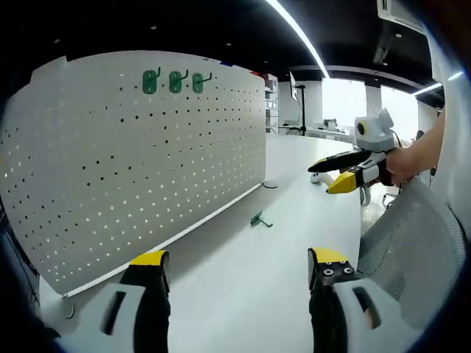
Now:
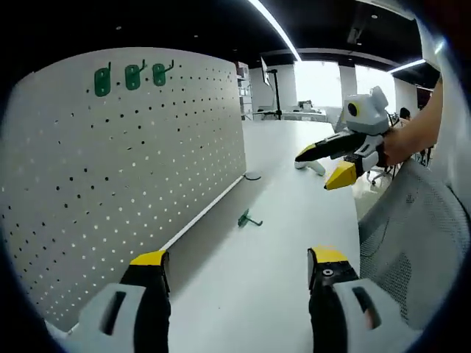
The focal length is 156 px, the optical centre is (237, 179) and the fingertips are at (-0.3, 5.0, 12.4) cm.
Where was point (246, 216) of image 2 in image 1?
[259, 217]
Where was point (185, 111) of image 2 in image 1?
[216, 118]
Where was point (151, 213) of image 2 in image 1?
[166, 205]
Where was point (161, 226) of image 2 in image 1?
[172, 218]
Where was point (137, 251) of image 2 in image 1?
[145, 238]
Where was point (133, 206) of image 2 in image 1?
[150, 196]
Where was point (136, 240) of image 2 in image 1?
[147, 227]
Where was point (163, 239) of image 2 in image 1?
[172, 231]
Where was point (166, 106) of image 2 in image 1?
[201, 111]
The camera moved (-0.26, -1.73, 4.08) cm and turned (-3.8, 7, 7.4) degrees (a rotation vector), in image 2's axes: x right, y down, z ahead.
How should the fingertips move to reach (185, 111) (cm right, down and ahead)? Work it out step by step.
Match in image 1: (216, 118)
Lens distortion: too large to triangulate
Depth by eye ≈ 26.9 cm
Right of the camera ≈ -10.2 cm
Down from the camera ≈ -13.2 cm
Offset = (right, down, depth) − fingertips = (-10.2, -13.2, 26.9) − (-0.3, 5.0, 12.4) = (-9.9, -18.2, 14.5) cm
Would closing now pinch that exact spot? no
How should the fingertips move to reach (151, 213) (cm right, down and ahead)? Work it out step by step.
Match in image 1: (166, 205)
Lens distortion: too large to triangulate
Depth by eye ≈ 23.9 cm
Right of the camera ≈ -15.0 cm
Down from the camera ≈ 6.0 cm
Offset = (right, down, depth) − fingertips = (-15.0, 6.0, 23.9) − (-0.3, 5.0, 12.4) = (-14.7, 1.0, 11.5) cm
Would closing now pinch that exact spot? no
